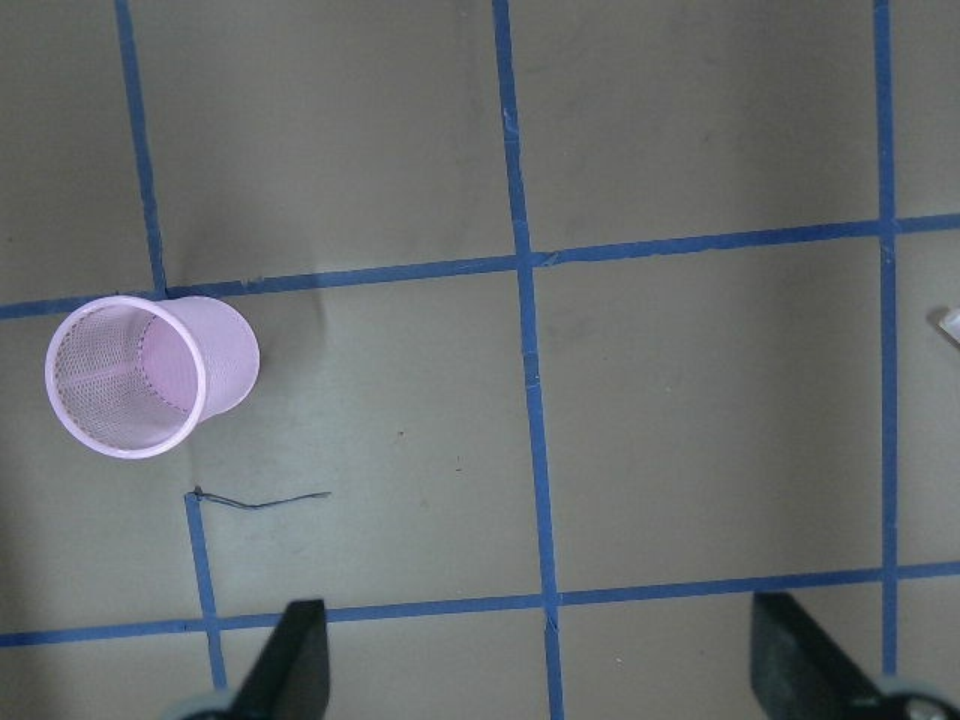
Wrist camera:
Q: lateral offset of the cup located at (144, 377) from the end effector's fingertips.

Looks like 0.239 m to the left.

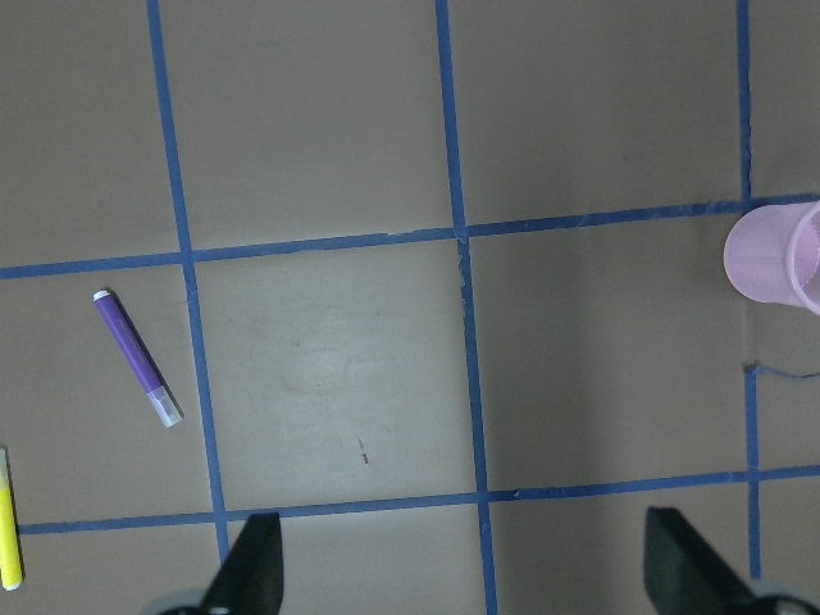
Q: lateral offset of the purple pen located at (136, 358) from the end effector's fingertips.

Looks like 0.260 m to the left.

